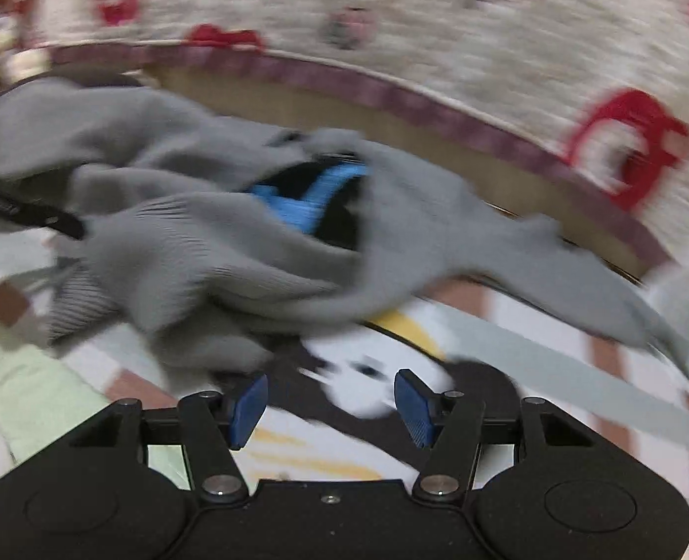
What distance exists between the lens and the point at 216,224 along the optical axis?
268 mm

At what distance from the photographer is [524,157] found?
0.454 metres

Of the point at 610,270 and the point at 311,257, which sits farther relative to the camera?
the point at 610,270

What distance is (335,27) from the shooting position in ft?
1.427

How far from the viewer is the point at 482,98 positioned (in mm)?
429

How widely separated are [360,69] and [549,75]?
10.30 inches

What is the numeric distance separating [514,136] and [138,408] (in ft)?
1.694

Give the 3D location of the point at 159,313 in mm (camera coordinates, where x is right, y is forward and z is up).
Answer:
(-130, 237, -22)

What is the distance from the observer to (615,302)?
432 millimetres

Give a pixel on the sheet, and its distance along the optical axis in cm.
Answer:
[507, 348], 36.1 cm

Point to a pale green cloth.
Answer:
[13,388]

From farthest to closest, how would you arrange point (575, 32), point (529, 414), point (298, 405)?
point (575, 32)
point (298, 405)
point (529, 414)

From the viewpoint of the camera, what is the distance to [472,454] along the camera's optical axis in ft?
0.217

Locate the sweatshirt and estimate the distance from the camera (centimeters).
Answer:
(216, 260), 24.6 centimeters

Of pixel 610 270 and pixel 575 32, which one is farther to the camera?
pixel 610 270

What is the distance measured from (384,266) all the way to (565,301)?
0.840 feet

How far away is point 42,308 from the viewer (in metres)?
0.280

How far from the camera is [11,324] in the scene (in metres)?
0.245

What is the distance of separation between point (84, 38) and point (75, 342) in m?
0.755

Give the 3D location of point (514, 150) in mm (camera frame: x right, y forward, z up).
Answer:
(236, 455, 181)
